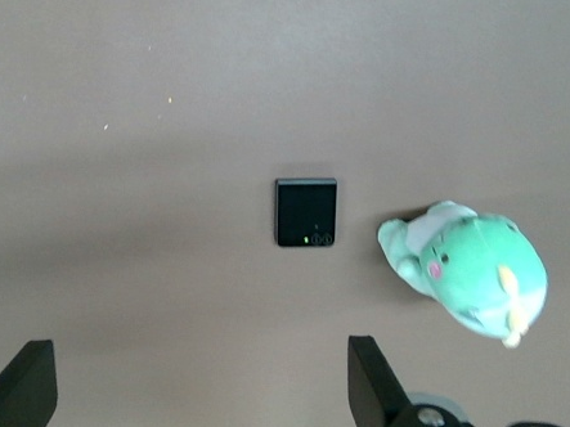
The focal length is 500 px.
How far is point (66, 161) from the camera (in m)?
0.584
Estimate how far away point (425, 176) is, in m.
0.600
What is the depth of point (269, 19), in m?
0.564
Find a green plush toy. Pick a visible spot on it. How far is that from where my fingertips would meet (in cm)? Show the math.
Where the fingertips would meet: pixel (201, 347), depth ≈ 16.4 cm
Green plush toy: pixel (470, 260), depth ≈ 44.3 cm
Forward = object depth - fingertip depth = 44.3 - 16.4 = 27.9 cm
Right of the fingertips ≈ 22.2 cm
Down from the fingertips ≈ 2.4 cm
Total distance = √(forward² + right² + down²) = √(27.9² + 22.2² + 2.4²) = 35.7 cm
